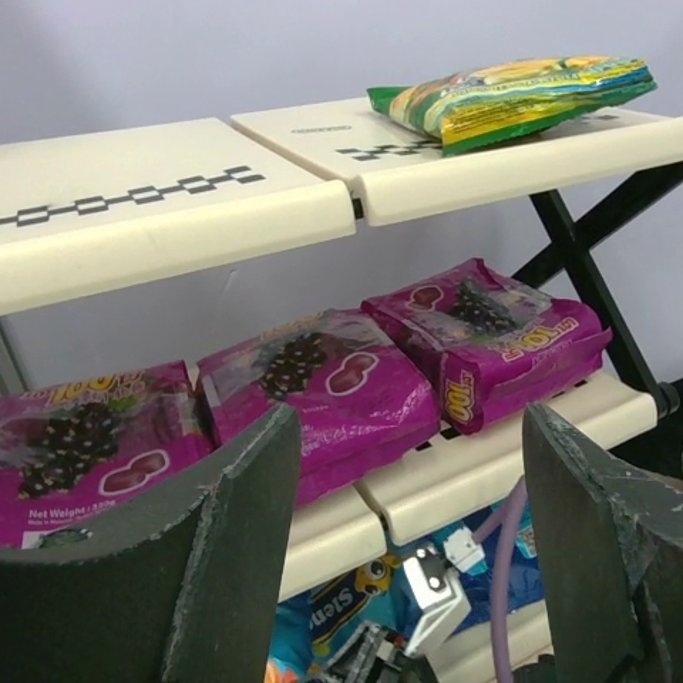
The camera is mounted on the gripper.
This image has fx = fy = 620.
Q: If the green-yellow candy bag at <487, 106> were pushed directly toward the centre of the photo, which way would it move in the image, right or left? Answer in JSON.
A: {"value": "left"}
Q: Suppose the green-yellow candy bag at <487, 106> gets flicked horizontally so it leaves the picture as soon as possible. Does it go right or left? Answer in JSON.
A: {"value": "right"}
